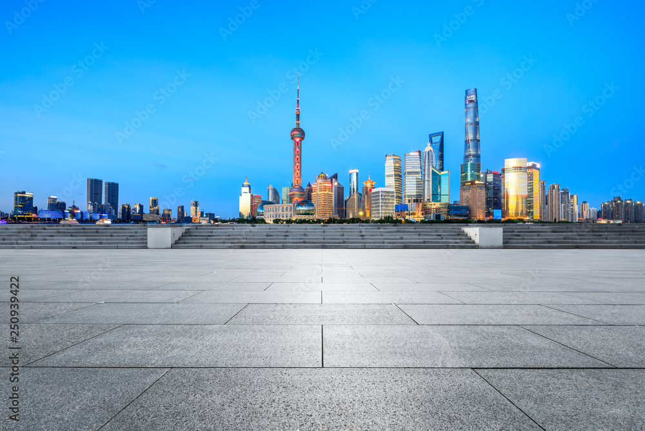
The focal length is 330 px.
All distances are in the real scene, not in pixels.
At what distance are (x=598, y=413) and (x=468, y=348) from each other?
4.50 feet

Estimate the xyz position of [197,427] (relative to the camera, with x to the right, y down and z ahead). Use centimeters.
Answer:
(-85, 143, 220)

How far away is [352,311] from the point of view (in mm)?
5422

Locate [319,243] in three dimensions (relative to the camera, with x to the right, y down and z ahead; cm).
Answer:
(-21, 202, 2323)

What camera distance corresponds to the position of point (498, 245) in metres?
22.0

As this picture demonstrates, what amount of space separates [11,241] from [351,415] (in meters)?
29.9

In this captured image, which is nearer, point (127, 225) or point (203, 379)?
point (203, 379)

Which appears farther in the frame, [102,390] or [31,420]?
[102,390]

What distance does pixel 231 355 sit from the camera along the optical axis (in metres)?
3.50

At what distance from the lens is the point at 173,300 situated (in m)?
6.18

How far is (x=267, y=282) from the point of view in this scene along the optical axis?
853 centimetres

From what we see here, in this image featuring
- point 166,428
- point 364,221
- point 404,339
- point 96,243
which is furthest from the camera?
point 364,221

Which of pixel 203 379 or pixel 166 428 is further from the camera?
pixel 203 379

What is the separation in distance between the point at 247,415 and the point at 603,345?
161 inches

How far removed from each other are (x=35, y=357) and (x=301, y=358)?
279cm

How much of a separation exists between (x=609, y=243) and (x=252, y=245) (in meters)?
24.8

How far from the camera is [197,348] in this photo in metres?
3.69

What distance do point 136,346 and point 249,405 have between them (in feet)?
6.67

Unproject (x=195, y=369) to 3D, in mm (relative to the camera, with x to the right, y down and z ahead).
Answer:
(-1221, 1471, 3129)

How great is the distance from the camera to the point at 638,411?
2412 mm

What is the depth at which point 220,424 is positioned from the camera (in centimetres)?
224

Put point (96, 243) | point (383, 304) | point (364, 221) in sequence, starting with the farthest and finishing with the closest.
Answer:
point (364, 221) > point (96, 243) > point (383, 304)

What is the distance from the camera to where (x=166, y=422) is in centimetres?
226
